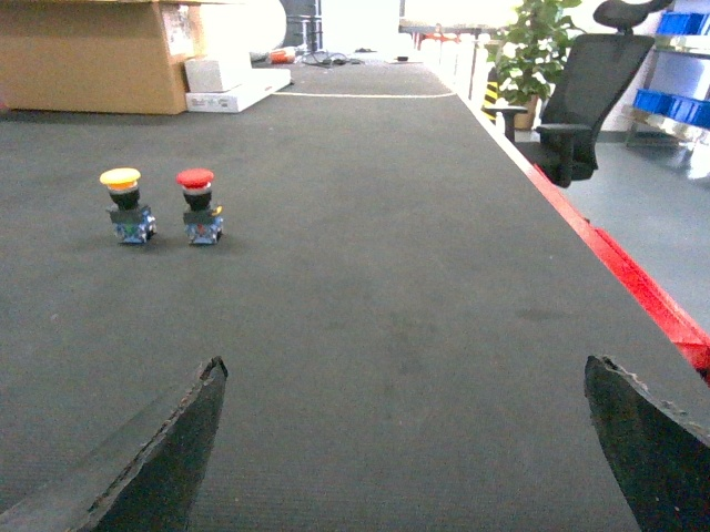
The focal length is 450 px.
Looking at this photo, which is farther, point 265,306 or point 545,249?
point 545,249

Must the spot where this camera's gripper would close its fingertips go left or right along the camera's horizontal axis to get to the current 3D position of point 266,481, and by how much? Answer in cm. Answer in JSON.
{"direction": "left", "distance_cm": 6.6}

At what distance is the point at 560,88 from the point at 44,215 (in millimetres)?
2363

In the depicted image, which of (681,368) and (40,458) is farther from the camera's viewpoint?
(681,368)

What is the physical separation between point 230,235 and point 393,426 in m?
0.329

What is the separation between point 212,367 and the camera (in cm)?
9.7

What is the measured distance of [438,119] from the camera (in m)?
1.122

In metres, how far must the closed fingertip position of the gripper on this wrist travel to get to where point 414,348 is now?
0.265

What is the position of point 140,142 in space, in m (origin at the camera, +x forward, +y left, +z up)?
(0.896, 0.450, 0.270)

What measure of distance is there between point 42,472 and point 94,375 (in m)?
0.080

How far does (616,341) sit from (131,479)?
39.7cm

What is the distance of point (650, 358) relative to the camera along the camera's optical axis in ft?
1.176

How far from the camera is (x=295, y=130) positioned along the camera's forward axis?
39.31 inches

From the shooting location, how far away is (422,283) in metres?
0.450

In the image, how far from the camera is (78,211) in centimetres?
58.6

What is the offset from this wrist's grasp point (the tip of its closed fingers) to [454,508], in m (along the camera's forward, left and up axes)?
(0.153, -0.043, -0.111)

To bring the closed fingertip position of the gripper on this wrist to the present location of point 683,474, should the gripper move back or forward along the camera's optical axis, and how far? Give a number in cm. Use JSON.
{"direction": "back", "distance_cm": 2.7}

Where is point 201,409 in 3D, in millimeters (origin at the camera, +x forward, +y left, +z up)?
(87, 32, -26)

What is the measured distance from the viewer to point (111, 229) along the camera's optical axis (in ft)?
1.769

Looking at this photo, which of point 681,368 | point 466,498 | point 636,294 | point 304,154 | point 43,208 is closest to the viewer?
point 466,498

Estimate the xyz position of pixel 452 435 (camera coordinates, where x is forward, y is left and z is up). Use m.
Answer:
(0.291, -0.058, -0.105)

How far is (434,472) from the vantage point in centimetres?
27.0

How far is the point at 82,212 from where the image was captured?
58.2 centimetres

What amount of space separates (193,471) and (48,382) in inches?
12.26

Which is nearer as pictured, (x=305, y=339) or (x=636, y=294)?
(x=305, y=339)

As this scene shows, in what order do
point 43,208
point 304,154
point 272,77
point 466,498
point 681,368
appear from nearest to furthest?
point 466,498 → point 681,368 → point 43,208 → point 304,154 → point 272,77

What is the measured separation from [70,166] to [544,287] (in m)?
0.775
